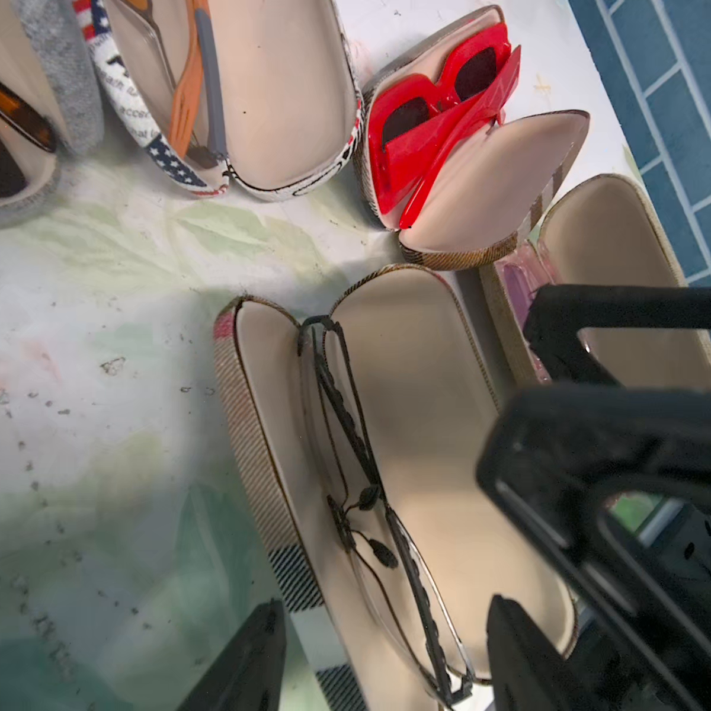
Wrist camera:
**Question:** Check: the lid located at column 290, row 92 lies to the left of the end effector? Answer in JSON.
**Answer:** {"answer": true}

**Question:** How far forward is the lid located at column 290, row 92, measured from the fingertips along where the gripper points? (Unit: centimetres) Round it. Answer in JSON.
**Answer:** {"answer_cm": 12}

